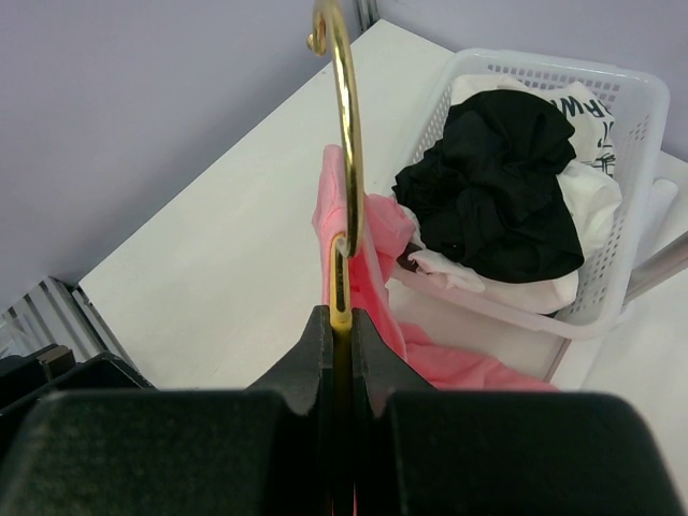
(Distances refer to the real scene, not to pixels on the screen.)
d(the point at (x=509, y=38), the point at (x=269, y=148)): 15.9 in
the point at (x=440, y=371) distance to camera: 18.9 in
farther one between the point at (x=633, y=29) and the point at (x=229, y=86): the point at (x=229, y=86)
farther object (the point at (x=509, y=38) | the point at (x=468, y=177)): the point at (x=509, y=38)
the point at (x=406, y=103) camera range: 26.9 in
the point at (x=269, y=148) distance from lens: 27.5 in
